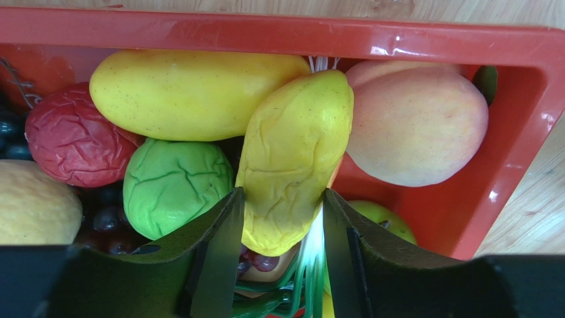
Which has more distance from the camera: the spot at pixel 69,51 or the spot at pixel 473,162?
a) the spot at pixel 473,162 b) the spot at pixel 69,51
b
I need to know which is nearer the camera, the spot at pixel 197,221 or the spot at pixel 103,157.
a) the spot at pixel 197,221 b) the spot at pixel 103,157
a
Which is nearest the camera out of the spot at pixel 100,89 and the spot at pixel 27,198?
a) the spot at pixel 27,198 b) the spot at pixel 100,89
b
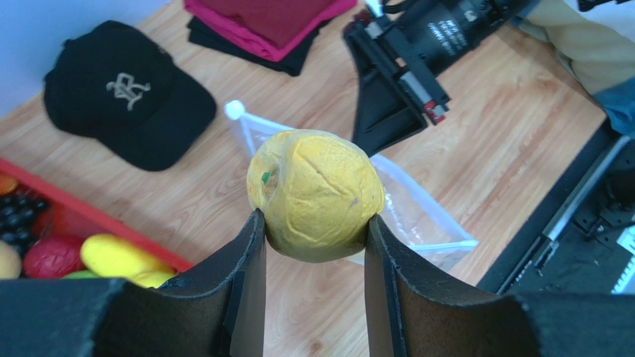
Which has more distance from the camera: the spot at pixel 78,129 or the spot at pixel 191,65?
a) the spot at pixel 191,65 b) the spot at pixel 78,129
a
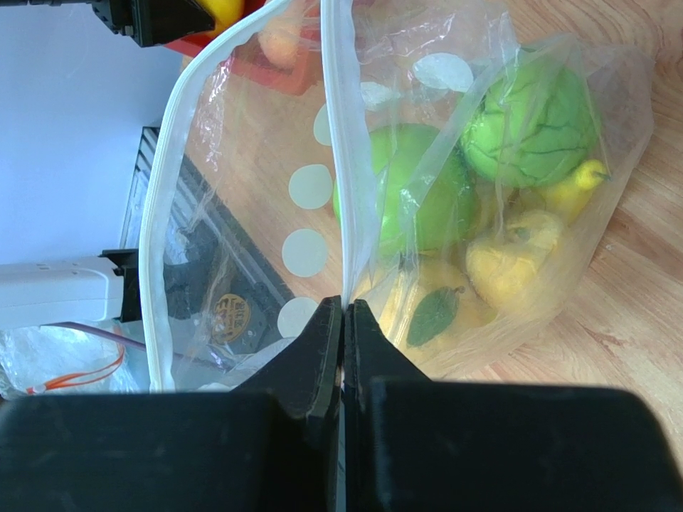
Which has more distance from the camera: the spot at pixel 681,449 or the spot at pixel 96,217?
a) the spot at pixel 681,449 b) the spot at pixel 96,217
b
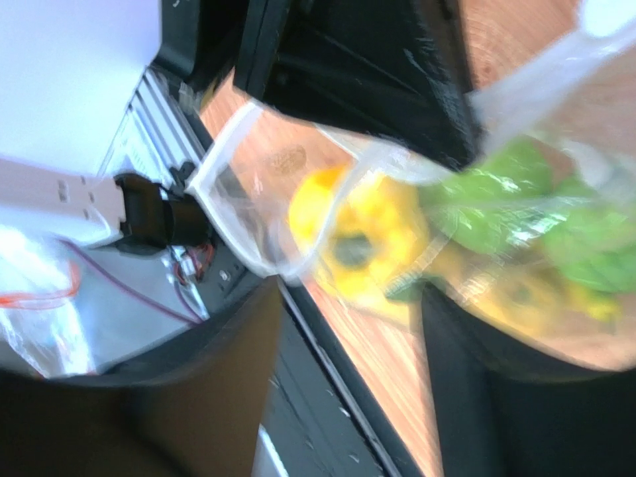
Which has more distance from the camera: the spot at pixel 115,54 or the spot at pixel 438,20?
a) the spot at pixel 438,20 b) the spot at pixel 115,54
b
